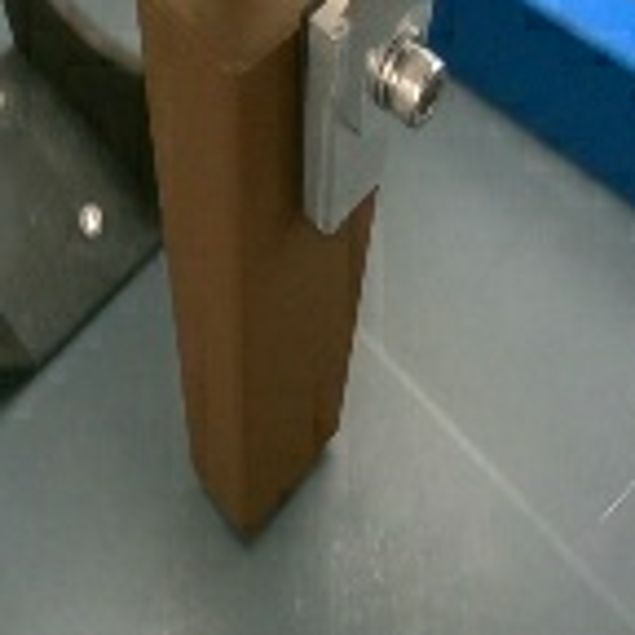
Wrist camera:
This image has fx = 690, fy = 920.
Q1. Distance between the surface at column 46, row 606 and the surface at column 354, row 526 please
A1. approximately 4.3 inches

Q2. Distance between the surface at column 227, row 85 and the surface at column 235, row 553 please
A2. approximately 6.0 inches

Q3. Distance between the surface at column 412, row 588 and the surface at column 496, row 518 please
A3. approximately 1.5 inches

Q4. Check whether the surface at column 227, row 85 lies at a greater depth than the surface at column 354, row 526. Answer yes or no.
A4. no

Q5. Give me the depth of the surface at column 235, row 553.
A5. approximately 9.5 inches

